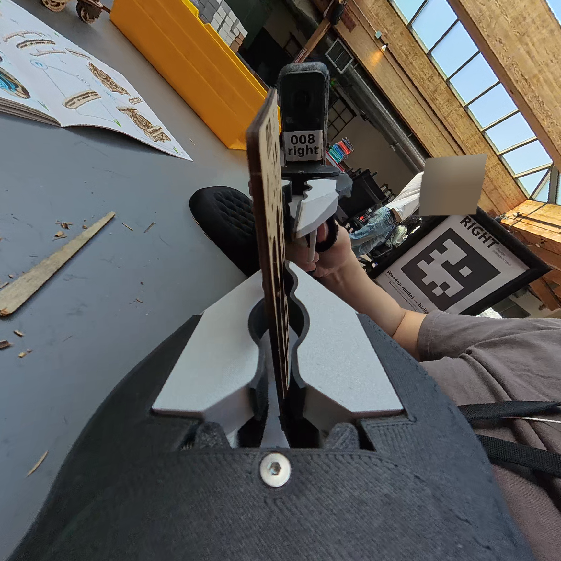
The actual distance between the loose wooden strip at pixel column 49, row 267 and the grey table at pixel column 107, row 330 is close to 1.6in.
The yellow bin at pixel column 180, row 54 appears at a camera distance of 17.0in.
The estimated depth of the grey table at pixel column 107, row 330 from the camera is 5.1in.
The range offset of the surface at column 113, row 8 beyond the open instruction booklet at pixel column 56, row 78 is 8.3in.
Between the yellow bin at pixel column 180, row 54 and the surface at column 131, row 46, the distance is 3.2in.
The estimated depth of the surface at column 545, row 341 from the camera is 11.0in.
